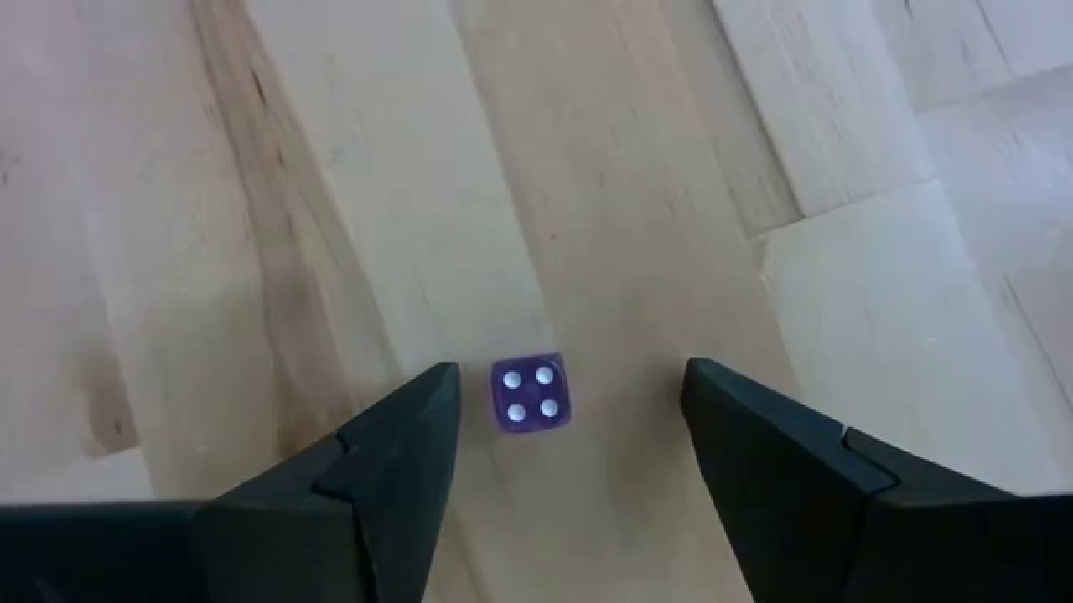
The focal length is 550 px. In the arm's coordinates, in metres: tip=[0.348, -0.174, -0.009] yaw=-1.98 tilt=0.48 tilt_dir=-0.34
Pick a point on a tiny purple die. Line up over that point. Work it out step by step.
Tiny purple die: at (532, 394)
Spot straight below the gripper: (586, 392)
Error right in the picture ≈ -0.011 m
Error up in the picture ≈ 0.000 m
Picture right, in the arm's axes = (cos(yaw), sin(yaw)) = (cos(-1.98), sin(-1.98)) = (-0.398, -0.917)
Picture up, in the arm's axes = (-sin(yaw), cos(yaw)) = (0.917, -0.398)
Move = error right · picture right + error up · picture up = -0.011 · (-0.398, -0.917) + 0.000 · (0.917, -0.398) = (0.004, 0.010) m
Target = tip + move = (0.348, -0.174) + (0.004, 0.010) = (0.352, -0.164) m
Length of the move = √(0.004² + 0.010²) = 0.011 m
Lined up to begin with (within 0.02 m)? 0.011 < 0.02, so yes
